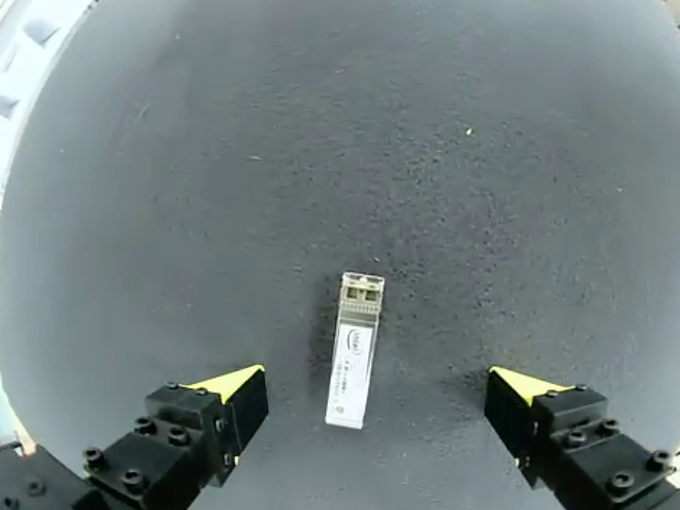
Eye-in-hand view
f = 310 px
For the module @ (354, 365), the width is 1.4 cm.
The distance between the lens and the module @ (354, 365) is 10.2 cm.
